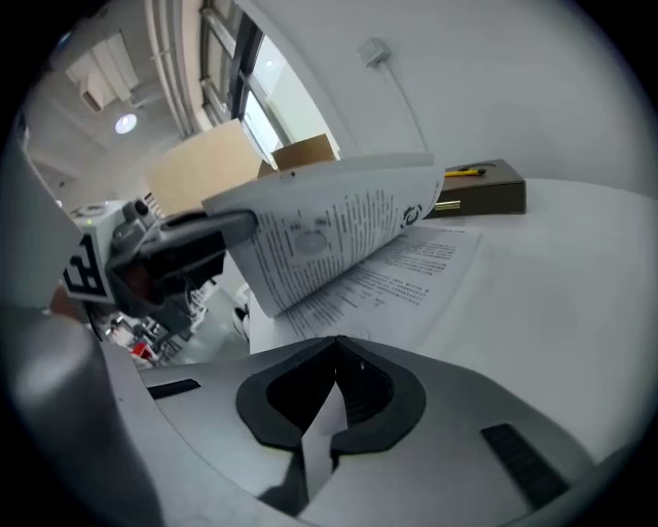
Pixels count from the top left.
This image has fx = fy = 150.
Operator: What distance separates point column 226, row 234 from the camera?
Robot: about 4.3 inches
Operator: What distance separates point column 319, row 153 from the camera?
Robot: about 28.0 inches
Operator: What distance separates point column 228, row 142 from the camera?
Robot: about 40.8 inches
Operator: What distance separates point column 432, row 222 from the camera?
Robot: about 8.7 inches
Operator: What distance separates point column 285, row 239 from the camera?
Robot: about 5.8 inches
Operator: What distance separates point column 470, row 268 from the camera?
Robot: about 4.9 inches
